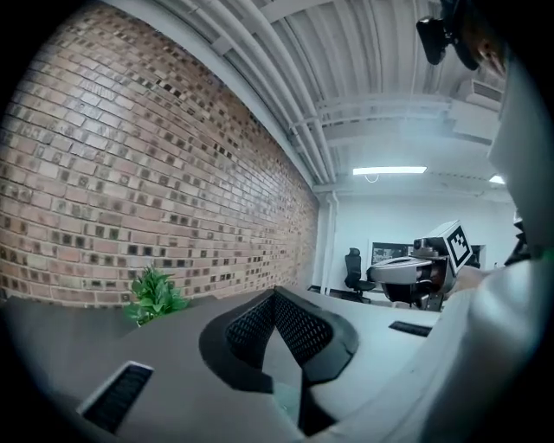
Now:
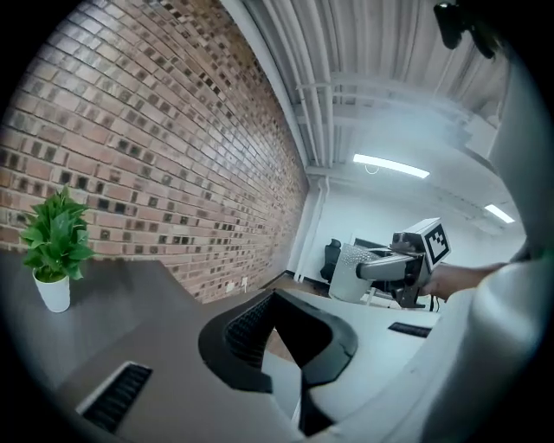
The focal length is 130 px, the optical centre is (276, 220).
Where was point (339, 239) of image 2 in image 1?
[357, 247]
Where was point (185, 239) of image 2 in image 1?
[228, 275]
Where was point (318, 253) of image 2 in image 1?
[340, 263]
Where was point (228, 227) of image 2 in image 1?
[258, 258]
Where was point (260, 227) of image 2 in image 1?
[283, 252]
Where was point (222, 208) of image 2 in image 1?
[251, 245]
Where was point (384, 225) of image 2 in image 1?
[399, 225]
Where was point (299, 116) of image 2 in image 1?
[296, 146]
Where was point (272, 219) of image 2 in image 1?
[291, 242]
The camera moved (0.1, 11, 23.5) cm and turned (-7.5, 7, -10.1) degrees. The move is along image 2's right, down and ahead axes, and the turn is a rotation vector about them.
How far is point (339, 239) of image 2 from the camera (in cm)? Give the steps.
Match in image 1: (357, 247)
Lens distortion: too large to triangulate
Depth ≈ 282.1 cm
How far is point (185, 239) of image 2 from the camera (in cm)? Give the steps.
Match in image 1: (228, 275)
Lens distortion: too large to triangulate
Depth ≈ 68.3 cm
